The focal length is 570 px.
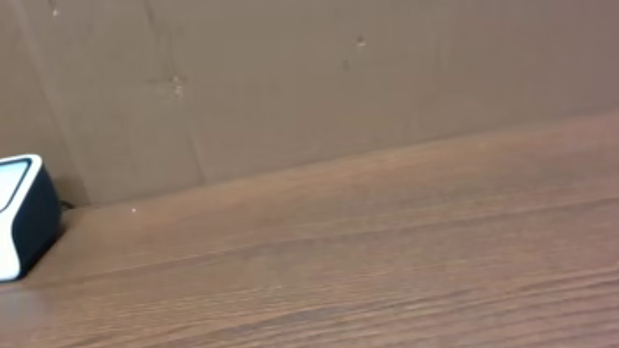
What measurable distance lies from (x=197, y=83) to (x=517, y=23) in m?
0.310

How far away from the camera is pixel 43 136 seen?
629 millimetres

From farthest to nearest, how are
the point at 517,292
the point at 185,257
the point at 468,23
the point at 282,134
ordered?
1. the point at 282,134
2. the point at 468,23
3. the point at 185,257
4. the point at 517,292

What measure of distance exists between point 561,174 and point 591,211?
63 millimetres

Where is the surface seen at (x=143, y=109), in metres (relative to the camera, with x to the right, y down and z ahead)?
(-0.182, -0.071, 0.612)

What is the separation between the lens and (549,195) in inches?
18.85

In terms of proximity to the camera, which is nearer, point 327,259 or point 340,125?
point 327,259

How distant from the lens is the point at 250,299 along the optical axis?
424 mm

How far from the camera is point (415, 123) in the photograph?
24.18 inches

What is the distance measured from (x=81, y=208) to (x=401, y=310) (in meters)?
0.436

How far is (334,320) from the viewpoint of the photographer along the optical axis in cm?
38.6

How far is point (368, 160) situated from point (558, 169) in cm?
17.4

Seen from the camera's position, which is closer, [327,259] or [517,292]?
[517,292]

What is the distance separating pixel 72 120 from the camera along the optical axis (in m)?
0.620

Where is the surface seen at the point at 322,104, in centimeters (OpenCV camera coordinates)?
(1.1, -7.1, 60.6)

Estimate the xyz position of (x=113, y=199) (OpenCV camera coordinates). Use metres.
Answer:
(-0.236, 0.030, 0.662)

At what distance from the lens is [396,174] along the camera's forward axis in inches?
22.26

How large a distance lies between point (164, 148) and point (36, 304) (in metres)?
0.229

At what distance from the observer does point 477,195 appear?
50.1 cm

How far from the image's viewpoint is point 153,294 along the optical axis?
1.497ft

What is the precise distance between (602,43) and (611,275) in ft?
0.921

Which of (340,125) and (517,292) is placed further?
(340,125)

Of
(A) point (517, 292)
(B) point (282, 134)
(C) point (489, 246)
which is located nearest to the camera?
(A) point (517, 292)
